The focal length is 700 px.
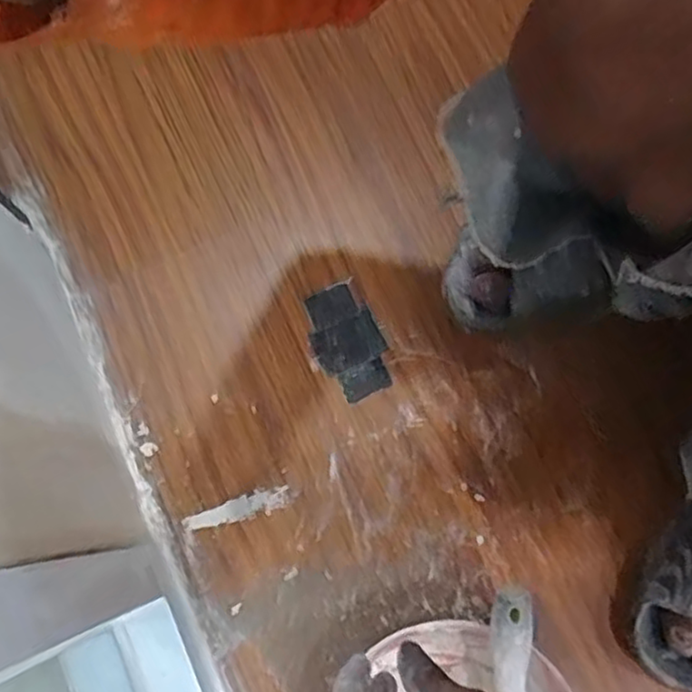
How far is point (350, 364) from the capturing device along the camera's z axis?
670 millimetres

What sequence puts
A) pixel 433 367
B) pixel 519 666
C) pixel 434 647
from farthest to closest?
pixel 433 367 > pixel 434 647 > pixel 519 666

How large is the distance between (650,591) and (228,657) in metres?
0.367

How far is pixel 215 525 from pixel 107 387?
0.166 m

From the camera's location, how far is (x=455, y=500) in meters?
0.642

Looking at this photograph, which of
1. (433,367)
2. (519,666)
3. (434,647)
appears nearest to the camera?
(519,666)

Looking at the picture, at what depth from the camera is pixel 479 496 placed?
64.3 centimetres

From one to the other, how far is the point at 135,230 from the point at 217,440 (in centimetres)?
22.8

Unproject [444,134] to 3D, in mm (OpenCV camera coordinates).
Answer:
(63, -135, 446)

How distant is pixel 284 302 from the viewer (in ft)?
2.234

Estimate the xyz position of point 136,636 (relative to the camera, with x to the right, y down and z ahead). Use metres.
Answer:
(-0.170, 0.235, 0.564)

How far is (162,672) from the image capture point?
1.863 feet

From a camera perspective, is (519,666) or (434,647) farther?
(434,647)

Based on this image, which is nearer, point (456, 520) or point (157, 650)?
point (157, 650)

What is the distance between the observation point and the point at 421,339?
67.6cm

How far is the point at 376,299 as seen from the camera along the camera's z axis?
68.4cm

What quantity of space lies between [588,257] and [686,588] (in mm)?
297

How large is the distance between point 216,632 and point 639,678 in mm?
373

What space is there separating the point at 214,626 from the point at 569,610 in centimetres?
31.4

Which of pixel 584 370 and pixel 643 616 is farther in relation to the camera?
pixel 584 370

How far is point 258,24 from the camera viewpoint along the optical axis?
1.082ft

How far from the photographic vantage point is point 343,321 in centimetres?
67.9

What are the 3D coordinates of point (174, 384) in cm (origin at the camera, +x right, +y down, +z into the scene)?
(-16.3, 3.7, 66.4)
